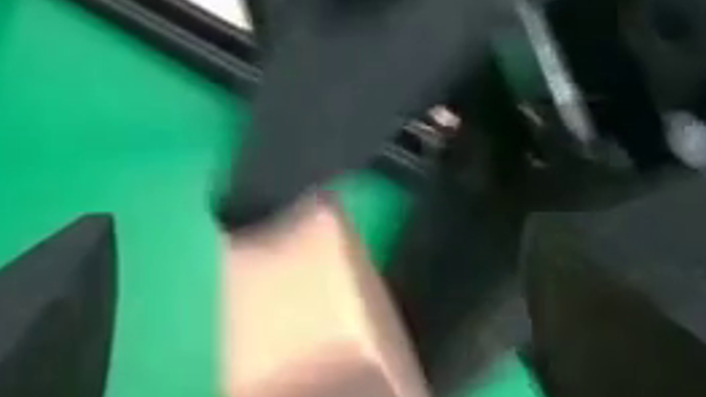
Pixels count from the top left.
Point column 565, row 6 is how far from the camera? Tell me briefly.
The range from the camera to point column 565, row 6 is 15.3 cm.
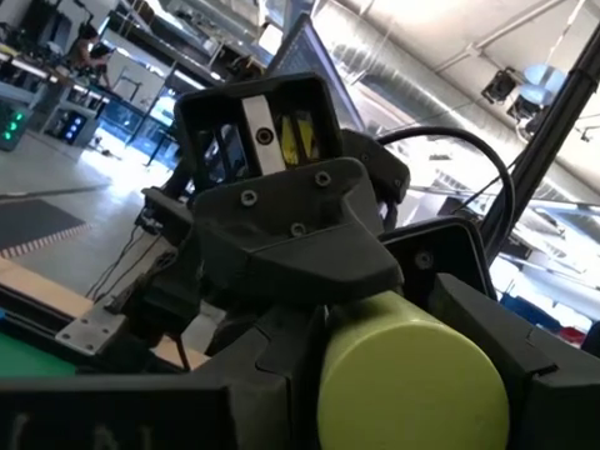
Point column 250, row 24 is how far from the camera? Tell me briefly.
The range from the camera to point column 250, row 24 is 441.5 cm.
